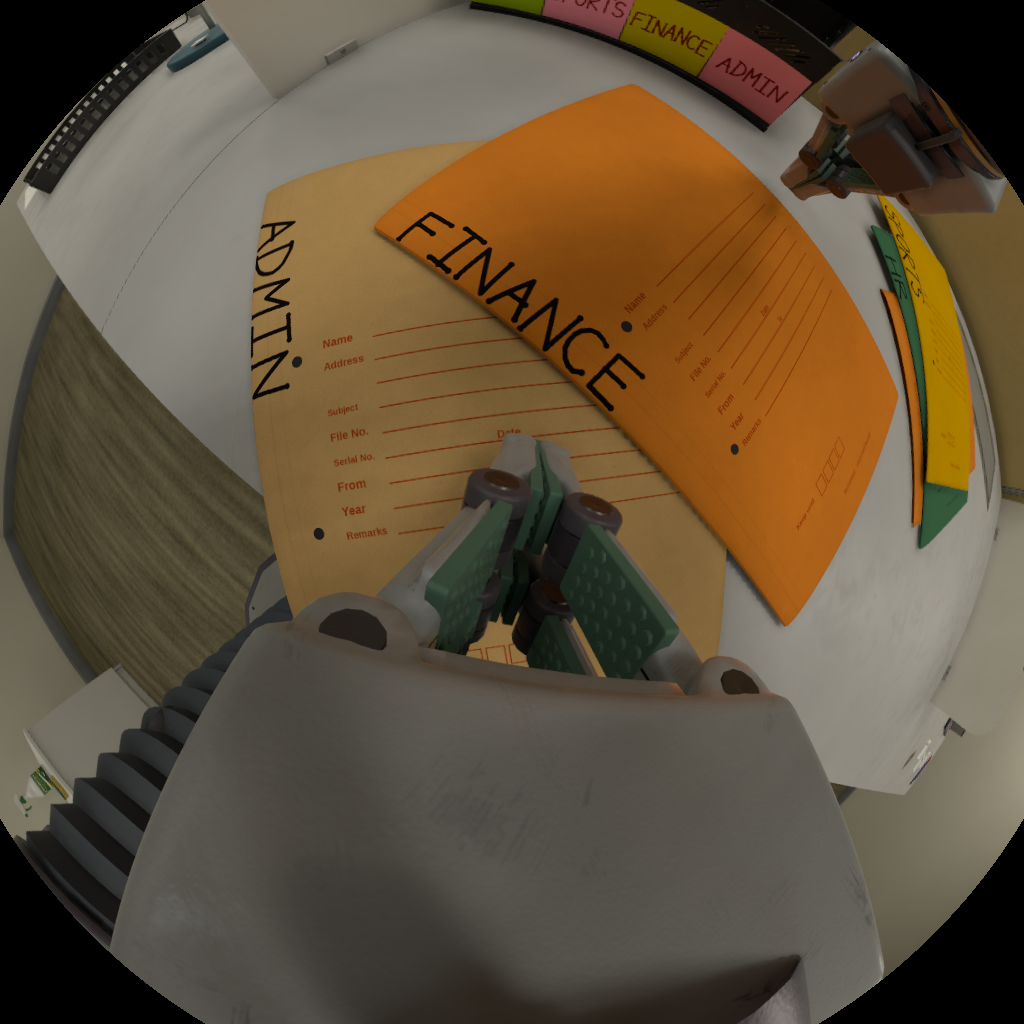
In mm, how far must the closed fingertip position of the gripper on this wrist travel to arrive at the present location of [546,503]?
37

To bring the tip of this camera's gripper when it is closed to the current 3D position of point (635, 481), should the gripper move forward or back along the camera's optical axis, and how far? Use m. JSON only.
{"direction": "forward", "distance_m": 0.040}

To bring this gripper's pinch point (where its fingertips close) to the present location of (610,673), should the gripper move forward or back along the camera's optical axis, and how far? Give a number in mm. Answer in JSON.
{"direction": "back", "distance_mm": 63}

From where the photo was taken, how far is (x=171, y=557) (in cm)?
85.8

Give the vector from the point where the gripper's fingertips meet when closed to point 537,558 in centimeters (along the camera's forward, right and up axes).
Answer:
(-1.2, 0.6, -1.4)

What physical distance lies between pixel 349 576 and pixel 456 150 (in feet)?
0.809

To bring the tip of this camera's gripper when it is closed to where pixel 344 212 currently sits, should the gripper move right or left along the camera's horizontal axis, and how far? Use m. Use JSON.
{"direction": "left", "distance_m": 0.093}

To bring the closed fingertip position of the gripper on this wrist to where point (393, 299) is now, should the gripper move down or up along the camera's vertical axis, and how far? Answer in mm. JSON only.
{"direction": "up", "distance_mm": 103}

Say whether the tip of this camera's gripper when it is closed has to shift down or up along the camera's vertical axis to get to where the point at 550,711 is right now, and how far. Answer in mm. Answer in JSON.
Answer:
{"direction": "down", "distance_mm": 19}

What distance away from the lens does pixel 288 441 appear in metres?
0.150

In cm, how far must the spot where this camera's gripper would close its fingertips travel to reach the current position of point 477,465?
4.3

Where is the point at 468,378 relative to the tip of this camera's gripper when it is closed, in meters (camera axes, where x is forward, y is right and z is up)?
(0.025, -0.022, 0.062)

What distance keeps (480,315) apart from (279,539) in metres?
0.149

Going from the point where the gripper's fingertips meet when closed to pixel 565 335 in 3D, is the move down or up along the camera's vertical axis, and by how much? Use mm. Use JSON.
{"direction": "up", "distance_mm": 82}

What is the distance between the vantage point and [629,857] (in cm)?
2.0

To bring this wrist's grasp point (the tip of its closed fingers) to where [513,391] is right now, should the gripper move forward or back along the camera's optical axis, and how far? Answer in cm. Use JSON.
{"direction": "forward", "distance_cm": 2.8}

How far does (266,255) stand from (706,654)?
353 mm

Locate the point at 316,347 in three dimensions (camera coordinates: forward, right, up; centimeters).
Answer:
(14.4, -9.5, 8.0)

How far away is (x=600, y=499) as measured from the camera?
0.303 ft

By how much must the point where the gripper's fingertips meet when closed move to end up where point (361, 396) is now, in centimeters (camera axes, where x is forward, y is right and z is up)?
(2.1, -7.2, 5.5)
